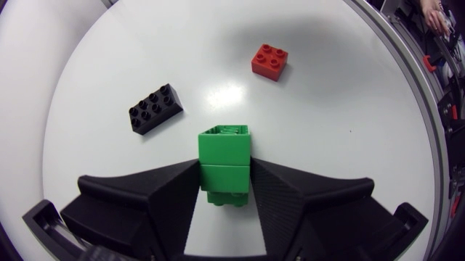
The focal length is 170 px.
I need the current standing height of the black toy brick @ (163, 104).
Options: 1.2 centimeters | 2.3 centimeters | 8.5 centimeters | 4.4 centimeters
2.3 centimeters
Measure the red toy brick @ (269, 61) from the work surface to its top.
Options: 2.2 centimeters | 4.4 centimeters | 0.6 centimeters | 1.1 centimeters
2.2 centimeters
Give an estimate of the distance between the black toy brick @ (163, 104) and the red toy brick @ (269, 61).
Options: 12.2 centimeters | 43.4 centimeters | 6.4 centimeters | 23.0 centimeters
12.2 centimeters
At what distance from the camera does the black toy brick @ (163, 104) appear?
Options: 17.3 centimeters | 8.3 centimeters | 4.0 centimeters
17.3 centimeters
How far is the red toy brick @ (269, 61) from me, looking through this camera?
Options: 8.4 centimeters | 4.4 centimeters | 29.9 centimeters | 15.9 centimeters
15.9 centimeters
